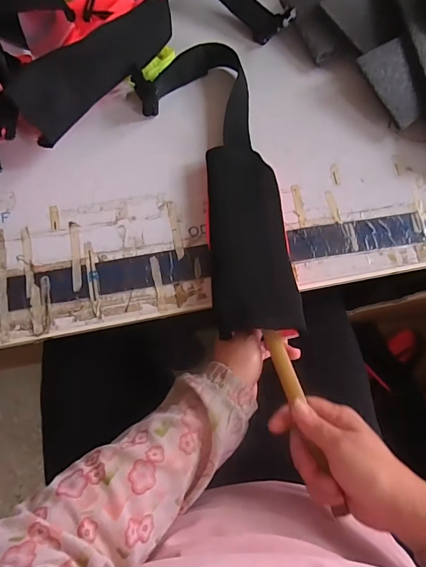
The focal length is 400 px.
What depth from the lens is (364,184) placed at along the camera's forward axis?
1.631 ft

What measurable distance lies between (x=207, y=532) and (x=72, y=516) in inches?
4.55

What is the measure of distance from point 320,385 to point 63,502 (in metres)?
0.347

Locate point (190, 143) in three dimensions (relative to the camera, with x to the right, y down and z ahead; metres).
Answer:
(-0.029, -0.175, 0.495)

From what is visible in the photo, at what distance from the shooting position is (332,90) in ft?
1.715

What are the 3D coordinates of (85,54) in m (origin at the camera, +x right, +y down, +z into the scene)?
(-0.143, -0.259, 0.446)

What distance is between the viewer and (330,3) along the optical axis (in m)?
0.506

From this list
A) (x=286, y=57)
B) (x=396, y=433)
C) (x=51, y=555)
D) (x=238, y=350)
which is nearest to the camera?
(x=51, y=555)

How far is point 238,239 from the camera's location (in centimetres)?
44.4

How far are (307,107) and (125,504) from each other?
0.490m

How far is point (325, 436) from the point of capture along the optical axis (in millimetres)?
350

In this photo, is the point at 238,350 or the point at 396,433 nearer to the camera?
the point at 238,350

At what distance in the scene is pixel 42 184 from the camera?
481 mm

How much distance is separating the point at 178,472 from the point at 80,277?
231 millimetres

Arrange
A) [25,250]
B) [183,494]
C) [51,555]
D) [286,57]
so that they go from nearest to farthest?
[51,555] < [183,494] < [25,250] < [286,57]

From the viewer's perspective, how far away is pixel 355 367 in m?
0.543

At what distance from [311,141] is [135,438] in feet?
1.318

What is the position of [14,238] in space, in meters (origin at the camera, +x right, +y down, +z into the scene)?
(-0.229, -0.052, 0.465)

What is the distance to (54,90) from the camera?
0.434 m

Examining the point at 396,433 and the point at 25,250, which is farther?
the point at 396,433

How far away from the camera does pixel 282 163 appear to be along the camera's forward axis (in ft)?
1.639

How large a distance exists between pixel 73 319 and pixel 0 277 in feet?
0.318

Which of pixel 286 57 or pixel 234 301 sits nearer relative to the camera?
pixel 234 301
